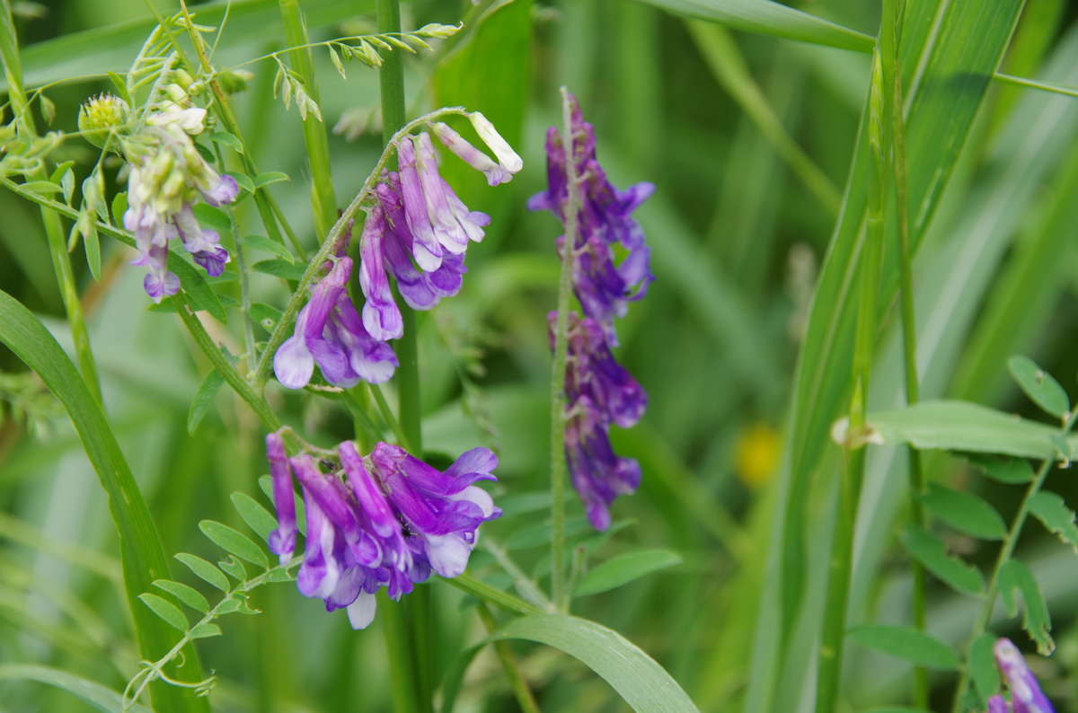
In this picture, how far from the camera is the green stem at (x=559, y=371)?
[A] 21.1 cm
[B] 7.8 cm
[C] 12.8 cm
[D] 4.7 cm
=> C
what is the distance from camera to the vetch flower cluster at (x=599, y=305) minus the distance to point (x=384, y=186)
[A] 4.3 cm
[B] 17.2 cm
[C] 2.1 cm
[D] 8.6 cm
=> C
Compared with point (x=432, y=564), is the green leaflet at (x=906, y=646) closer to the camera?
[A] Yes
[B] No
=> B
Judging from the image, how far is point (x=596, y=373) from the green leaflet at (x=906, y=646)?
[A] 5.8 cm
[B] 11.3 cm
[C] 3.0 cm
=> A
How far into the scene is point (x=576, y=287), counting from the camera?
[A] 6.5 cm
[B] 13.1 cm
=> B
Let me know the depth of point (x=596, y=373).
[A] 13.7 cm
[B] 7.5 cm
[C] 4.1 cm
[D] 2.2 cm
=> A
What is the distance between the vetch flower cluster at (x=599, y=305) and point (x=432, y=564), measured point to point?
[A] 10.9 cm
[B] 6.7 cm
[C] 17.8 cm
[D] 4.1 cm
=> D
